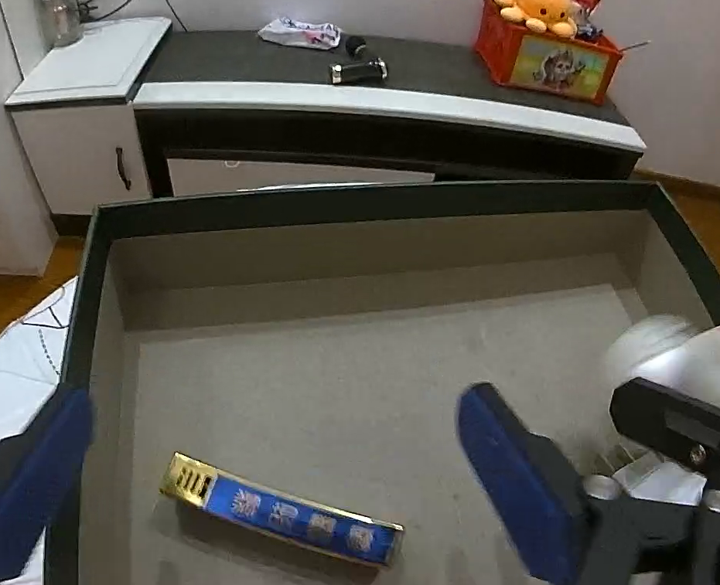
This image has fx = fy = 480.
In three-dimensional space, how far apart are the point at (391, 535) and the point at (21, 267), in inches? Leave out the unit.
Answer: 46
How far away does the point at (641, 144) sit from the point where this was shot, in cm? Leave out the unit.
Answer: 99
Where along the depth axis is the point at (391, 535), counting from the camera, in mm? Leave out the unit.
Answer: 138
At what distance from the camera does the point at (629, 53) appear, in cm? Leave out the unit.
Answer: 115
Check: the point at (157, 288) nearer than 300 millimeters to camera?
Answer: yes
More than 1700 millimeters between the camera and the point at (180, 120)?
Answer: no
